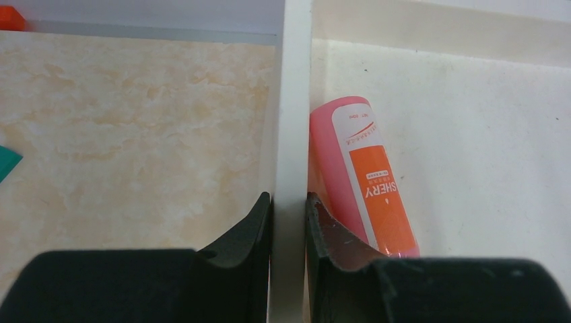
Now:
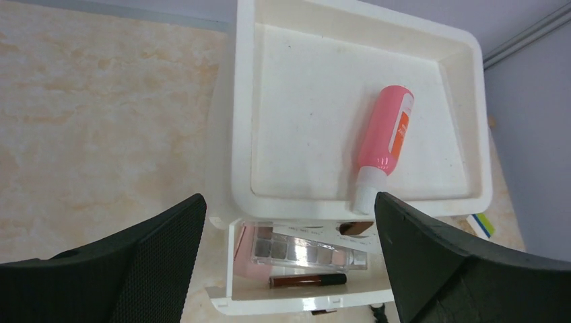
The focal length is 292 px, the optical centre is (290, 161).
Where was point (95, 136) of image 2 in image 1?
[140, 173]
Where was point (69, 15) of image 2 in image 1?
[122, 43]
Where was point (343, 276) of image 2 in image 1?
out of view
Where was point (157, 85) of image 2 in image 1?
[207, 113]
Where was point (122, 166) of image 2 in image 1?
[167, 208]
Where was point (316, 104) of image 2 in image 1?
[410, 160]
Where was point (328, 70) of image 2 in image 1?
[428, 103]
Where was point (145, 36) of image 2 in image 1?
[196, 58]
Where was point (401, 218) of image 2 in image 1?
on the gripper
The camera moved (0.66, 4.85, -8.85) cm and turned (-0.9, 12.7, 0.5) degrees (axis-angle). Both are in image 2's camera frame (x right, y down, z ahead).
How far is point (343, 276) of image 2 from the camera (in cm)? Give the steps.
In image 1: out of view, so can't triangulate
Depth by eye ≈ 38.6 cm
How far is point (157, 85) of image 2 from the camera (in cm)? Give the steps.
In image 1: (207, 113)
Lens distortion: small
Corrected for the turn = (207, 113) rotated by (0.9, -12.7, -0.5) degrees = (130, 105)
Parallax in x = 130 - 157 = -27 px
Pixels from centre = 130 - 290 = -160 px
Depth = (focal length · move right - pixels from centre · move ahead) / parallax = (292 · 0.66 - (-160) · (-8.85)) / (-27) = (192.72 - 1416) / (-27) = -1223.28 / (-27) = 45.3 cm
